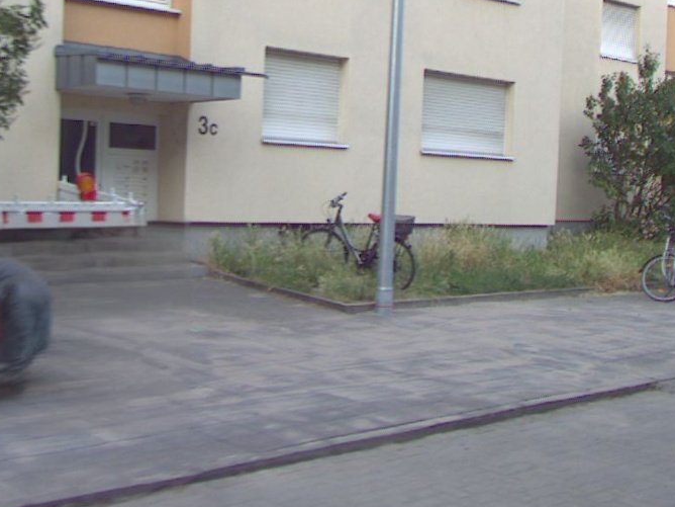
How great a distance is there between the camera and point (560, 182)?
80.1ft

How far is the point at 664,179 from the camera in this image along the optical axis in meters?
23.5

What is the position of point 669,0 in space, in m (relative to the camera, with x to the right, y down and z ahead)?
(8.44, -6.29, 27.07)

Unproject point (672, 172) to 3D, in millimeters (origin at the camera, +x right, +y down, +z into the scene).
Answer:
(7601, -1802, 24303)

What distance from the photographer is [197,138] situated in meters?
13.9

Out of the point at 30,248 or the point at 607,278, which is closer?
the point at 30,248

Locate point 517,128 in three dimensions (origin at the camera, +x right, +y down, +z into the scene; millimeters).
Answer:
(3236, -2222, 18929)

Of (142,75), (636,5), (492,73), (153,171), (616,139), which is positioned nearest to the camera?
(142,75)

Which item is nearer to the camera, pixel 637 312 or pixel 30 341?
pixel 30 341

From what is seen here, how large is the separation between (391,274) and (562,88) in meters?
9.21

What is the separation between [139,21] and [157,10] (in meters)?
0.33

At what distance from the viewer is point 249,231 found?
1417 cm

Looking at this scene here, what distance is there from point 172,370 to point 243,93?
753 centimetres

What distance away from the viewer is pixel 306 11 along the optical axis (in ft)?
49.8

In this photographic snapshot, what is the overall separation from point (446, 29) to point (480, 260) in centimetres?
433

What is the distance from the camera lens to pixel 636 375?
8750 millimetres

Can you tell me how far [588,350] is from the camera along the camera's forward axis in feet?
32.5

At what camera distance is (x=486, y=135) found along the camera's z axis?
18.6 metres

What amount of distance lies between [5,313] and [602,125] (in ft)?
60.1

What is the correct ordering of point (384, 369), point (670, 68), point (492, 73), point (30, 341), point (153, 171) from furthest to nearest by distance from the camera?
1. point (670, 68)
2. point (492, 73)
3. point (153, 171)
4. point (384, 369)
5. point (30, 341)

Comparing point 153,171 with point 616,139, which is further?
point 616,139

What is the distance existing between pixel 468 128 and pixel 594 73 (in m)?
8.06

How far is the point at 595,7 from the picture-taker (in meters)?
24.9
